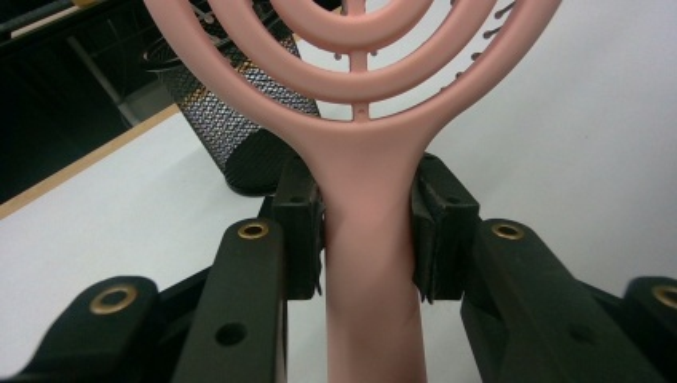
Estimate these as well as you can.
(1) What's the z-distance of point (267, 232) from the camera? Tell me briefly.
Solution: The camera sees point (267, 232) at a depth of 7.7 cm.
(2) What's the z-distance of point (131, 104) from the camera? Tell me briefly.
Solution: The camera sees point (131, 104) at a depth of 146.6 cm.
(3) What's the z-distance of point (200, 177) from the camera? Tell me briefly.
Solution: The camera sees point (200, 177) at a depth of 27.6 cm.
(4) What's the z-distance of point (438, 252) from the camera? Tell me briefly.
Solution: The camera sees point (438, 252) at a depth of 7.9 cm.
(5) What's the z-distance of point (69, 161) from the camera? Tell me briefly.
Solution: The camera sees point (69, 161) at a depth of 141.1 cm.
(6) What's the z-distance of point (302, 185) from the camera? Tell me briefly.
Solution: The camera sees point (302, 185) at a depth of 8.6 cm.
